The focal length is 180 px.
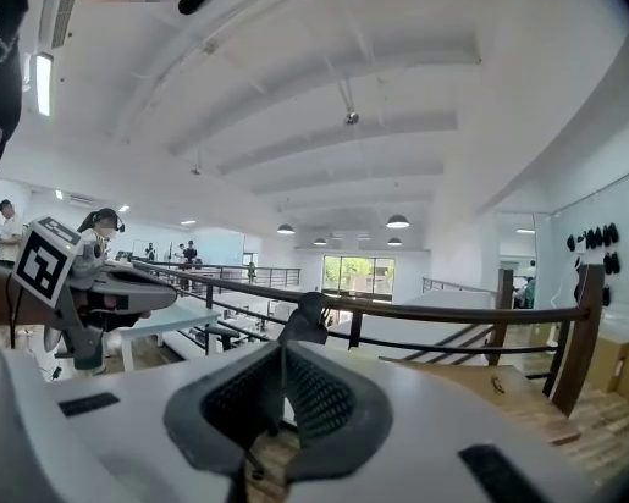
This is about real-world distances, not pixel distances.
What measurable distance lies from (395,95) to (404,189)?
3.01m

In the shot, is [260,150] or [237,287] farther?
[260,150]

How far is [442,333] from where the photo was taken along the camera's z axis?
2029mm

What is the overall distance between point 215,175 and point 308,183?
250.5 cm

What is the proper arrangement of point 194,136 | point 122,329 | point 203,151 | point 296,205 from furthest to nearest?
point 296,205 > point 203,151 > point 194,136 > point 122,329

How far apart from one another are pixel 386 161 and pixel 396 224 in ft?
4.67

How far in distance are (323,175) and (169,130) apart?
3672mm

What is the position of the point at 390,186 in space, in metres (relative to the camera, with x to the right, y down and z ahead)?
(2.073, -1.741, 4.772)

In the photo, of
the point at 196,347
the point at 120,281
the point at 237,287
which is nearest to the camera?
the point at 120,281

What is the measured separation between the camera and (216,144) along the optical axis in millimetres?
3247

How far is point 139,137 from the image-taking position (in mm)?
2242

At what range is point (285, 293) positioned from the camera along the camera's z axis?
1.28 meters

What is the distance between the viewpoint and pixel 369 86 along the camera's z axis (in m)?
2.08

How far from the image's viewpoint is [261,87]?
1.98 meters

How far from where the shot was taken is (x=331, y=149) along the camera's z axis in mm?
3621

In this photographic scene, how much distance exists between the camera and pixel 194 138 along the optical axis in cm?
278.9

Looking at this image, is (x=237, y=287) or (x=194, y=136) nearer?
(x=237, y=287)

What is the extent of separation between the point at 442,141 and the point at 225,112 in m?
3.99

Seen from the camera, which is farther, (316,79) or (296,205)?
(296,205)

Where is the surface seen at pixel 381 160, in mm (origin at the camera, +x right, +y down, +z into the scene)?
(1550, -2022, 3879)

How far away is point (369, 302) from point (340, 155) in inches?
144.11

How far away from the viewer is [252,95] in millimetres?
2149

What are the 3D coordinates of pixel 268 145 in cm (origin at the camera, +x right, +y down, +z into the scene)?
(-93.4, -225.3, 351.8)
